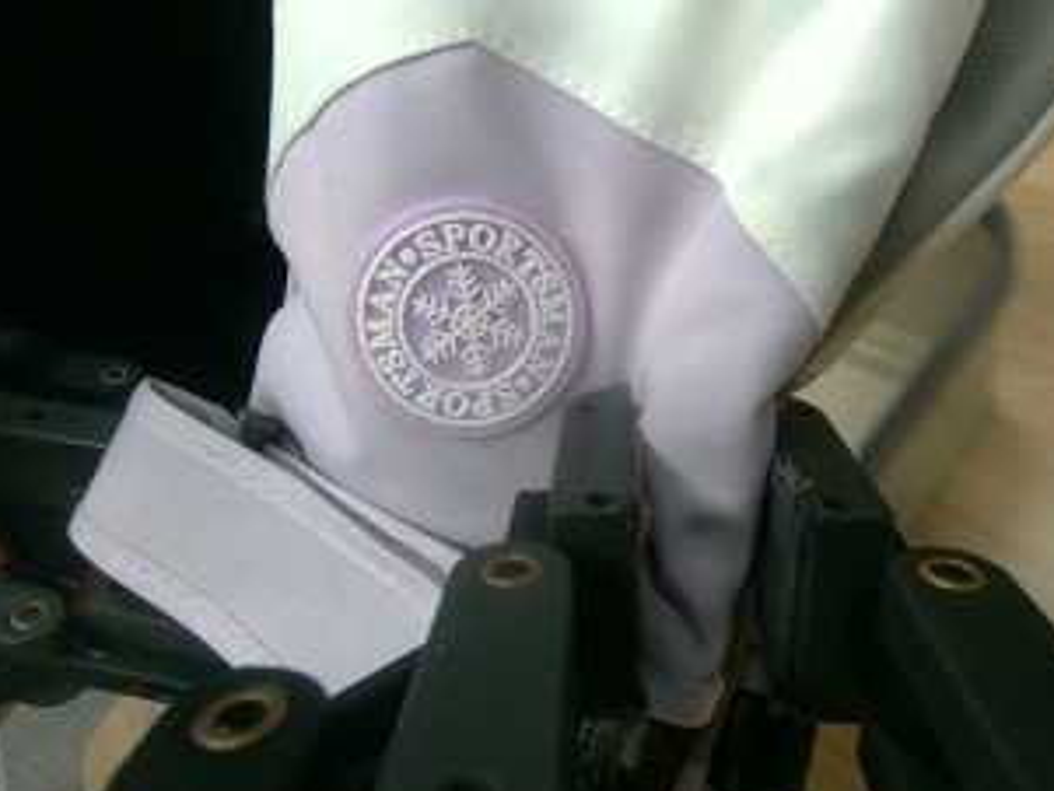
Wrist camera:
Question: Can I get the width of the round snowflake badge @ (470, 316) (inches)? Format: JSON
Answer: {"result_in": 1.0}

